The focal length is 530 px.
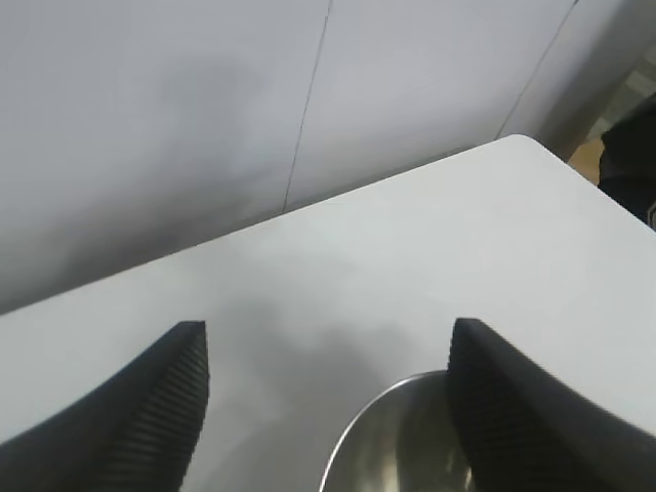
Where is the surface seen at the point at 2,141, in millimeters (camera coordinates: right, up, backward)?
(-241, 66, -388)

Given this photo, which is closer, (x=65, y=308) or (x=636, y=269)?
(x=65, y=308)

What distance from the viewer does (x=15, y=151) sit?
398 millimetres

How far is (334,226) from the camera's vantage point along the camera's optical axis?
57.0 centimetres

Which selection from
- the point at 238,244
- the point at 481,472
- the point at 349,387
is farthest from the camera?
the point at 238,244

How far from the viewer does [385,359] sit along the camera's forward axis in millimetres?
459

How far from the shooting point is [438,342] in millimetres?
480

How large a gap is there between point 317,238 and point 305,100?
0.14m

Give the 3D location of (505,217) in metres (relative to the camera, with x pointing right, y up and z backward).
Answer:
(0.203, 0.017, -0.629)

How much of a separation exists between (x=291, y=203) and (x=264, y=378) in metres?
0.27

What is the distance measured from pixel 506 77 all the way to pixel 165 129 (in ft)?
1.68

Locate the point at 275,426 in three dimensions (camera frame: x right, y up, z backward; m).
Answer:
(-0.045, -0.147, -0.402)

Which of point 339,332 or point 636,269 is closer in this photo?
point 339,332

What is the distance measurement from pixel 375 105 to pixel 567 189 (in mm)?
280

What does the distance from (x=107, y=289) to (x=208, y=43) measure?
22.9cm

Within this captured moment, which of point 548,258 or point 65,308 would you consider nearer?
point 65,308

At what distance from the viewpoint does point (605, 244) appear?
622 mm

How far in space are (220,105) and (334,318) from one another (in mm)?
220

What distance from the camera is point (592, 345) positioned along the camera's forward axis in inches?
20.06

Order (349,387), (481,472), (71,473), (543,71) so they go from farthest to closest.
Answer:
(543,71) > (349,387) > (481,472) > (71,473)

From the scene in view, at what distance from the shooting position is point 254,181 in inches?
22.78

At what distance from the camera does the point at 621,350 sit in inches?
20.20

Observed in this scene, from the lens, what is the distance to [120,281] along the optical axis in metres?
0.48
